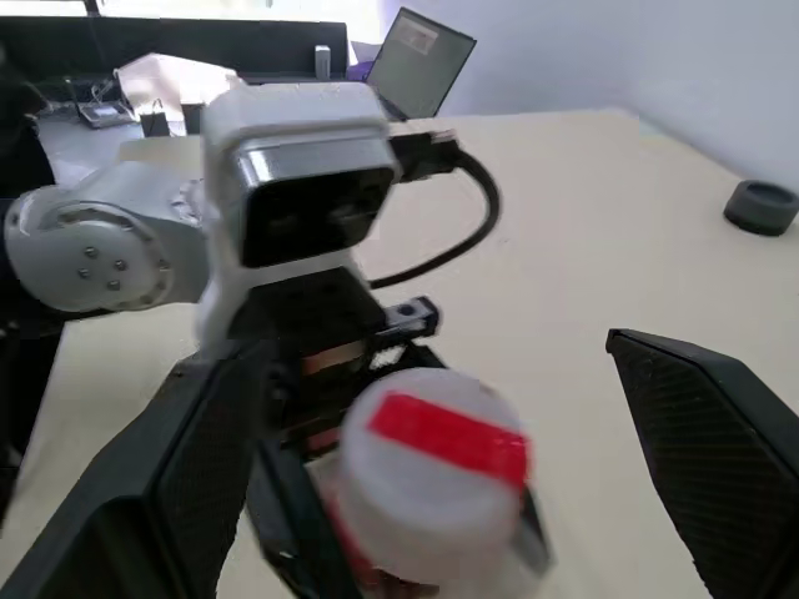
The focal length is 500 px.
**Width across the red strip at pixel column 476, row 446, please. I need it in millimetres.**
Around 10 millimetres

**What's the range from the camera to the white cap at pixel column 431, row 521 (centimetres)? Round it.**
Around 9 centimetres

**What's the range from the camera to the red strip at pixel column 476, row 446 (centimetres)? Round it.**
Around 10 centimetres

